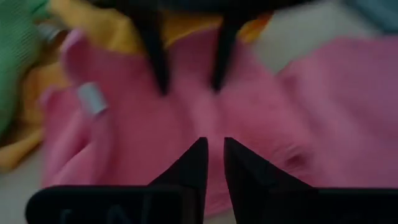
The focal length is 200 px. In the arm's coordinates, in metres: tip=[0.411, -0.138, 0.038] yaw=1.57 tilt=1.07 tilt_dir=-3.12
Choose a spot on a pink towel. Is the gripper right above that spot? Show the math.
Pink towel: at (212, 134)
Where the gripper would land: (217, 171)
Gap right in the image ≈ -0.002 m
Gap up in the image ≈ 0.026 m
Image right, in the arm's axes = (cos(yaw), sin(yaw)) = (cos(1.57), sin(1.57)) = (0.001, 1.000)
Image up, in the arm's axes = (-sin(yaw), cos(yaw)) = (-1.000, 0.001)
Move = gap right × image right + gap up × image up = -0.002 × (0.001, 1.000) + 0.026 × (-1.000, 0.001) = (-0.026, -0.002) m
New position = tip + move = (0.411, -0.138) + (-0.026, -0.002) = (0.385, -0.140) m
Distance to move = √((-0.026)² + (-0.002)²) = 0.026 m
Lined up (within 0.02 m)? 0.026 ≥ 0.02, so no
